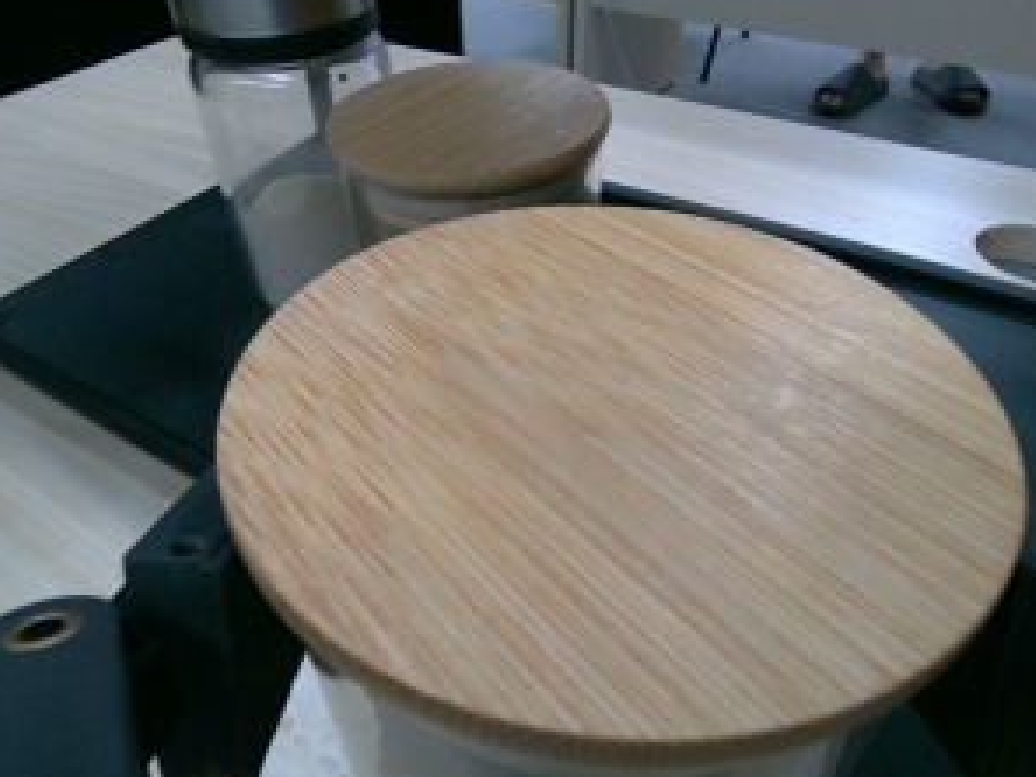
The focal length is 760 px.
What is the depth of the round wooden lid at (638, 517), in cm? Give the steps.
True size ≈ 7.0 cm
Edges: (225, 517), (1023, 517)
Size in the image = 1023 - 225 = 798 px
Distance = focal length × true size / size in the image = 760 × 7.0 / 798 = 6.7 cm
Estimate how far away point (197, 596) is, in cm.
7.2
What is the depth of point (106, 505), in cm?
23.9
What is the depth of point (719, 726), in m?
0.053
